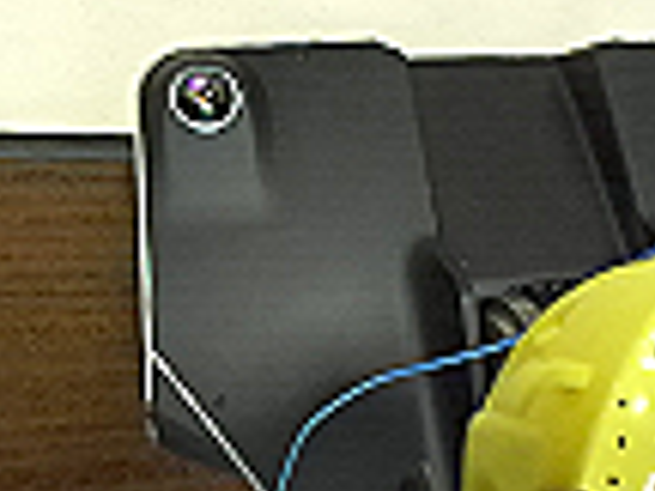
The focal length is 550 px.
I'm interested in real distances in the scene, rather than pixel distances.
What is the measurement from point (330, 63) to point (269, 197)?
5.18 inches

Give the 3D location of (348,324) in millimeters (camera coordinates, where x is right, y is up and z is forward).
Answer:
(16, -59, 411)

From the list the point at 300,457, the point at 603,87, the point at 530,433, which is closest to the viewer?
the point at 530,433

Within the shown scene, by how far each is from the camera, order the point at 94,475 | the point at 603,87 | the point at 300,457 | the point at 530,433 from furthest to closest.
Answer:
the point at 94,475
the point at 603,87
the point at 300,457
the point at 530,433

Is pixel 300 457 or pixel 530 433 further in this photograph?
pixel 300 457

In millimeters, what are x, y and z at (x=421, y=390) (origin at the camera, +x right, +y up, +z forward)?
(69, -106, 394)

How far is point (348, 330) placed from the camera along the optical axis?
41.0 centimetres

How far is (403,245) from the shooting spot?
1.423ft

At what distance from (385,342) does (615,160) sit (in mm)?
284

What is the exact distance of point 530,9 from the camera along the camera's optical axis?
807 mm

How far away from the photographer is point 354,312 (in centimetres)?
41.5

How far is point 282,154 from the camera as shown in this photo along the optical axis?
44.9 centimetres

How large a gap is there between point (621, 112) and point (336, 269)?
0.313 metres

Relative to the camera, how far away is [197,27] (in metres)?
0.724

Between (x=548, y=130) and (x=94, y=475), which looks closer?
(x=548, y=130)

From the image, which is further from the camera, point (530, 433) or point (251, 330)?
point (251, 330)

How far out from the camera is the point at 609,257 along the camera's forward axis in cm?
48.2

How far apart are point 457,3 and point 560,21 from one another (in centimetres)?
16.4

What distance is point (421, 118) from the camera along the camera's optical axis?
1.670ft

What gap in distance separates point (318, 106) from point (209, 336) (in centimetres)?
20.6

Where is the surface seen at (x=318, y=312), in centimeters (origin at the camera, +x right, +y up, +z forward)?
(-0.6, -5.0, 41.4)

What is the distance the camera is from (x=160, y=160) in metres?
0.435

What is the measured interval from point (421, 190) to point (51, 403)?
486 mm
